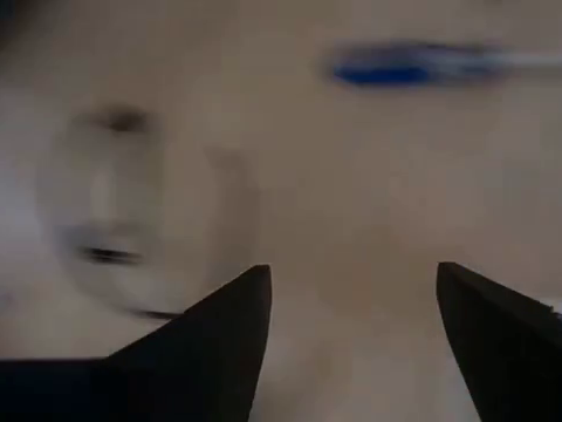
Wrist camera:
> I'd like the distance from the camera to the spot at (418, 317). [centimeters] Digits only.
21.4
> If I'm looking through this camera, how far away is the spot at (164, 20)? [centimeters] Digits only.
27.8
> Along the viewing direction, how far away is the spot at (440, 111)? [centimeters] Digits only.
22.2
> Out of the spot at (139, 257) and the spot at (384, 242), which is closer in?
spot at (384, 242)
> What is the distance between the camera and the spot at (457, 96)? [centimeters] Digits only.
22.0
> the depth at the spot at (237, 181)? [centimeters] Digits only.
25.1
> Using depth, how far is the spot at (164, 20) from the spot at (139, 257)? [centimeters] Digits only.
16.7
